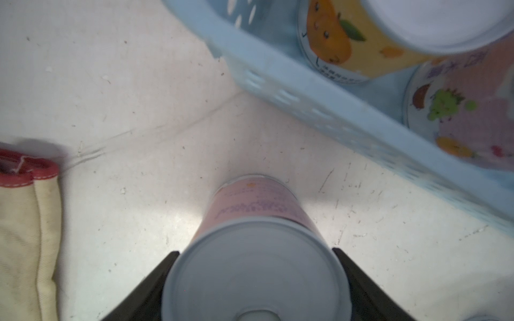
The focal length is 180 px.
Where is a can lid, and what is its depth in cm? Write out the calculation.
Location: (259, 270)
Edge pixels: (171, 269), (343, 269)
Span in pixels = 343 - 171 = 172 px
True span: about 6.9 cm
Depth = focal length * true span / span in pixels = 180 * 6.9 / 172 = 7.2 cm
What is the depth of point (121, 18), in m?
0.110
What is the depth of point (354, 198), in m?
0.135
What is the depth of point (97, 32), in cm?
11.0
